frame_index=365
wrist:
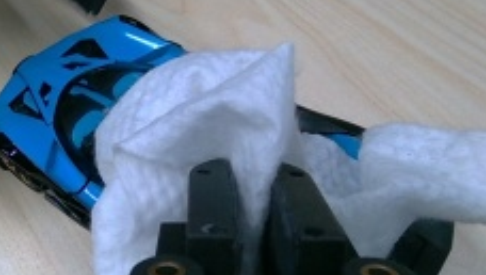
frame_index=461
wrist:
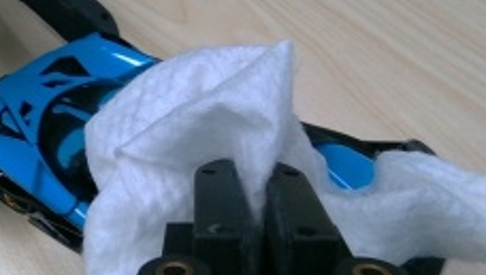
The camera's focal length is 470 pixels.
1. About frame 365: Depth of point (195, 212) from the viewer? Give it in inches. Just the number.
3.0
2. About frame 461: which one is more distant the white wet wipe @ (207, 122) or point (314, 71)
point (314, 71)
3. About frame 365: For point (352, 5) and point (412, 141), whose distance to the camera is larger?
point (352, 5)
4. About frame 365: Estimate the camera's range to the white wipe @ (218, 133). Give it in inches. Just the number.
3.7
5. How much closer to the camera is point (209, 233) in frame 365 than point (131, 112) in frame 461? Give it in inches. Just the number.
1.3
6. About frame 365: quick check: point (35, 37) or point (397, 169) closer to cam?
point (397, 169)
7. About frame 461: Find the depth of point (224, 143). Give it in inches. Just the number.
3.7
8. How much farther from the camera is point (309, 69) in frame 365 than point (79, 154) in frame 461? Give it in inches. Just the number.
1.9
